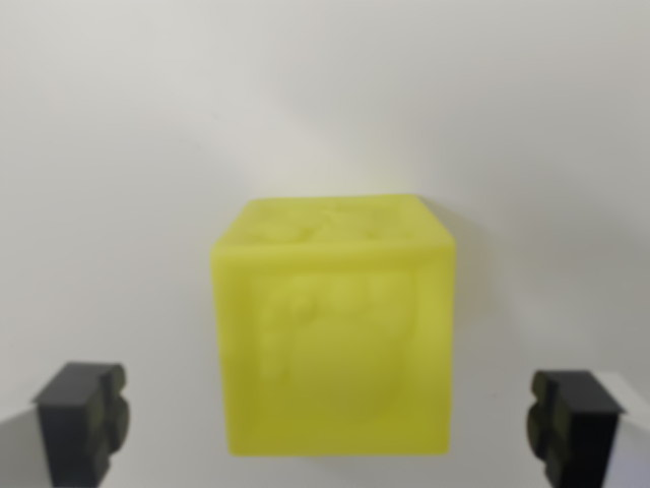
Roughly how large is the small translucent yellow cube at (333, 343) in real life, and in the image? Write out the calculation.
Physical size ≈ 7.1 cm
Edges: (332, 198), (335, 454)
Size in pixels = √((335 - 332)² + (454 - 198)²) = 256 px
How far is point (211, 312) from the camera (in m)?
0.173
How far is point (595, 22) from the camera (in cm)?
14.8
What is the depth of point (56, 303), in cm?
17.2
